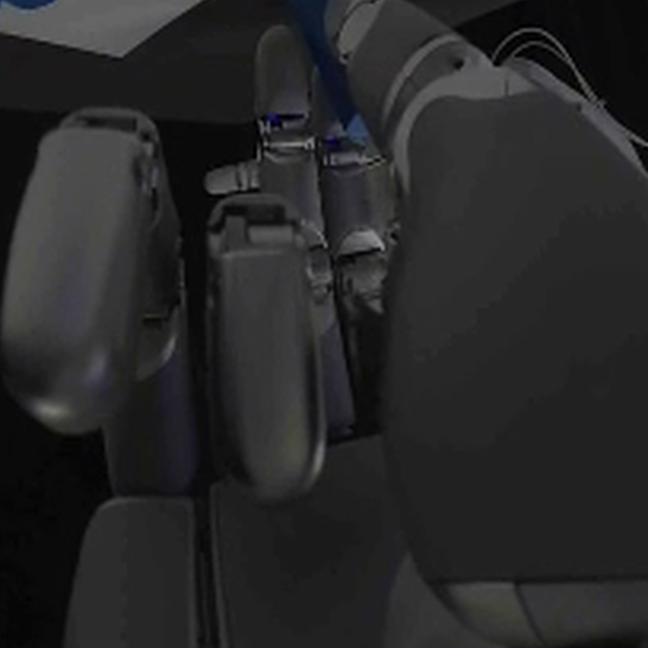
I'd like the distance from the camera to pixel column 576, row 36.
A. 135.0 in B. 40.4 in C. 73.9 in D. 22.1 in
B. 40.4 in
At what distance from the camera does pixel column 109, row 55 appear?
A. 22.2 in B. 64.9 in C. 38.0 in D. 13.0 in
D. 13.0 in
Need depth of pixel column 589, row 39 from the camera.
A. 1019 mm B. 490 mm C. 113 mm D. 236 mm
A. 1019 mm
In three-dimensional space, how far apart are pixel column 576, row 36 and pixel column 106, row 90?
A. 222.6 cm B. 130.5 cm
B. 130.5 cm
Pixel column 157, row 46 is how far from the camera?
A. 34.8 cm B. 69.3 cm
A. 34.8 cm
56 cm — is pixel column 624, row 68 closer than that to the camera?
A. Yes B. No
B. No
